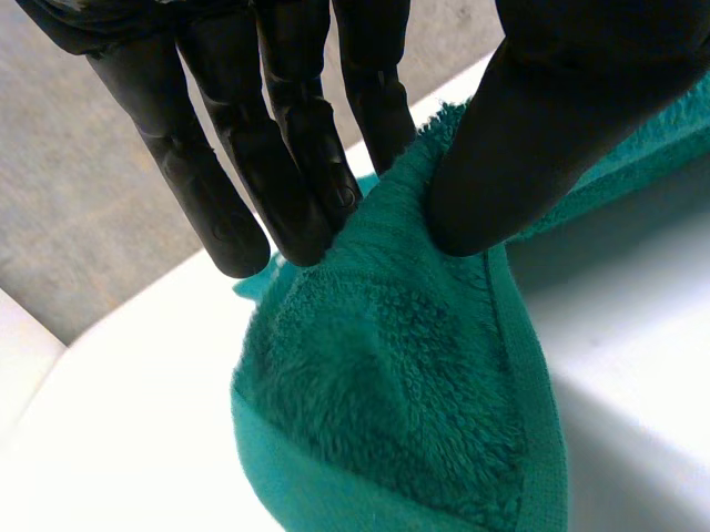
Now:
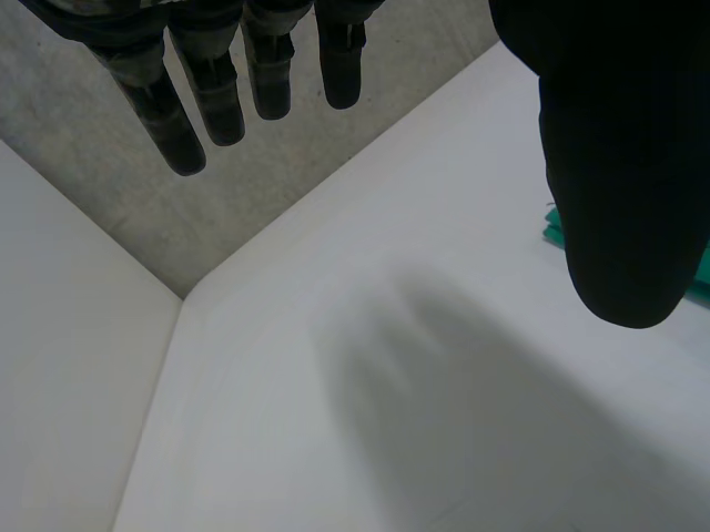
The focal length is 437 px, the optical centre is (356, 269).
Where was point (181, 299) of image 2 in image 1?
[65, 346]
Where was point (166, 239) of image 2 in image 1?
[55, 283]
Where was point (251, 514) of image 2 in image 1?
out of view
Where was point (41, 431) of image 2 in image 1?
out of view
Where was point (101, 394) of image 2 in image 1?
out of view
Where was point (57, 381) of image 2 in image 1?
out of view
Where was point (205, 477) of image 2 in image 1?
out of view
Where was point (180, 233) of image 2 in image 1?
[71, 276]
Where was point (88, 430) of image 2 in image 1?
out of view
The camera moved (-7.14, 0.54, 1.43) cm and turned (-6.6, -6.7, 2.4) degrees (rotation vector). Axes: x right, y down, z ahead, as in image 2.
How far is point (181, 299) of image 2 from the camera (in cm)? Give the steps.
In image 1: (65, 346)
Lens distortion: small
Corrected for the turn = (65, 346) rotated by (6.6, 6.7, -2.4) degrees = (139, 302)
Disparity in x = 139 - 181 = -42 px
Pixels from centre = 139 - 356 = -217 px
Depth = (focal length * move right - pixels from centre * move ahead) / disparity = (437 * (-7.14) - (-217) * 1.43) / (-42) = (-3120.18 - (-310.31)) / (-42) = -2809.87 / (-42) = 66.9 cm
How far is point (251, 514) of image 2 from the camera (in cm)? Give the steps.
In image 1: out of view, so can't triangulate
Estimated depth: about 23.4 cm
